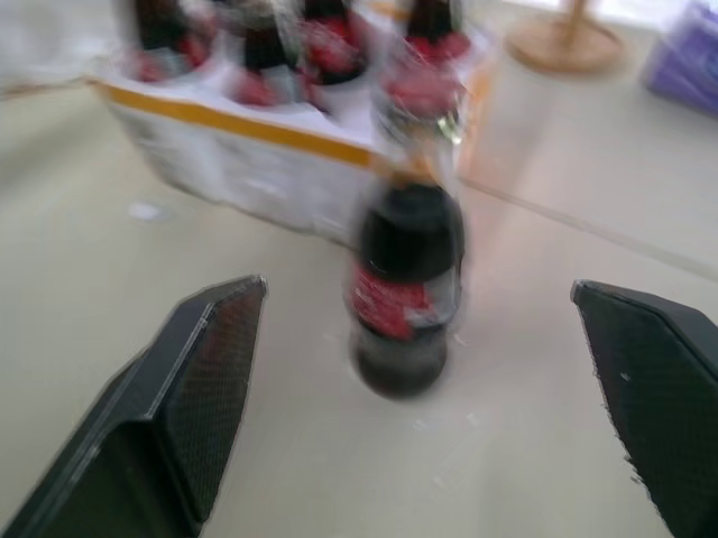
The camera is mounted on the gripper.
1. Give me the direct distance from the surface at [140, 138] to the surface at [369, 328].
9.0 inches.
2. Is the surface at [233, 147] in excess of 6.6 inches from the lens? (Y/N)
Y.
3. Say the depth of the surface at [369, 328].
8.3 inches.
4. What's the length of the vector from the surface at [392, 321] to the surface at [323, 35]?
6.9 inches.
